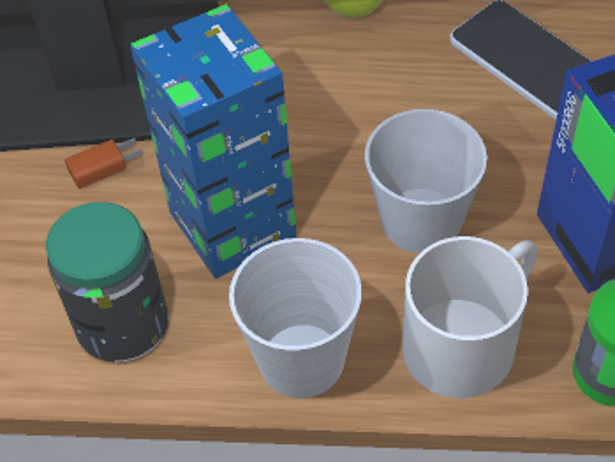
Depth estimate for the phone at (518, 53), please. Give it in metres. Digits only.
1.016
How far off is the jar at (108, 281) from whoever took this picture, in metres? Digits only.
0.778
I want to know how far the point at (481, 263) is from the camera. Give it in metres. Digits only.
0.829
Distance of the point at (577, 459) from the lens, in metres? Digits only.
1.790
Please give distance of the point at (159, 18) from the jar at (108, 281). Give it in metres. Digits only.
0.352
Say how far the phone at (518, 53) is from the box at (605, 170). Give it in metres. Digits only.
0.266
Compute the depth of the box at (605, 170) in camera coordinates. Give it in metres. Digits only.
0.778
